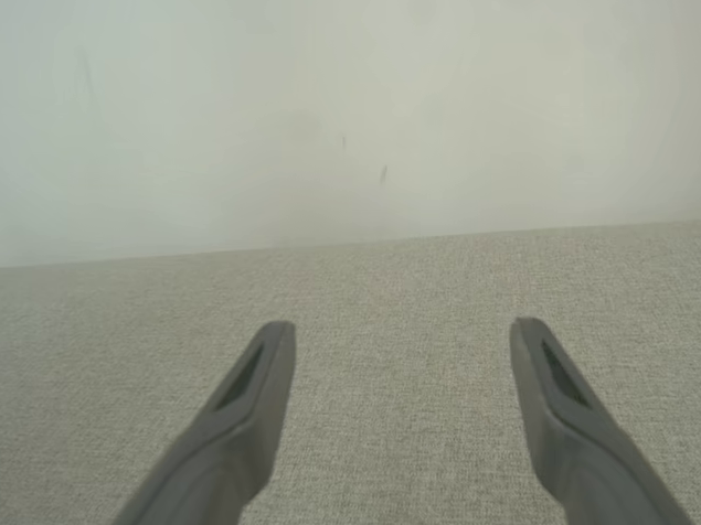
### From the camera, how far is the point at (156, 353) in mm?
301 mm.

### Distance of the point at (357, 199) from the lens in mm?
557 mm.

### What's the range from the camera to the pale wall at (375, 47) in mm?
489 mm.

### The point at (156, 353) is how far from the point at (8, 301) in mm?
173 mm.

